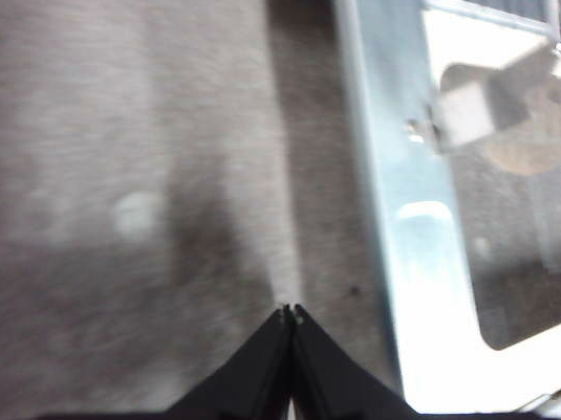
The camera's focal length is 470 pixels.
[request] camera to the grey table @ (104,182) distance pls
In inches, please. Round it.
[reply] 5 inches
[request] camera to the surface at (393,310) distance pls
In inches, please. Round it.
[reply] 5 inches
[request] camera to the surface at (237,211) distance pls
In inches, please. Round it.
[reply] 6 inches
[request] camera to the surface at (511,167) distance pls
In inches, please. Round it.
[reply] 9 inches
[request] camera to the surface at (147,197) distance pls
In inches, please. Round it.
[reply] 6 inches
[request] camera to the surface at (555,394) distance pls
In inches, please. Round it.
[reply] 6 inches
